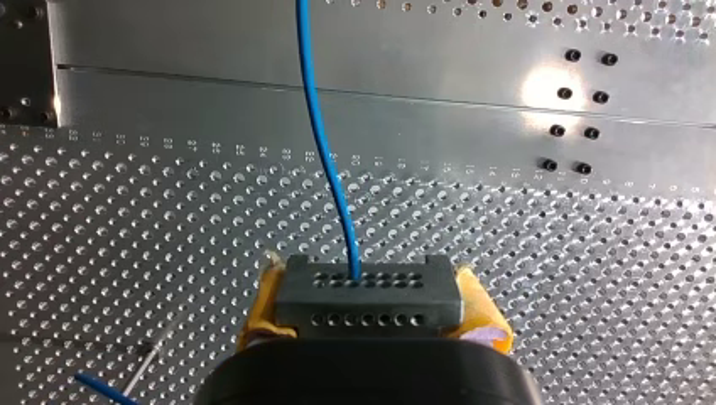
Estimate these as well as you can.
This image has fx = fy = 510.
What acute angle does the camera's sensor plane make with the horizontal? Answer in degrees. 17
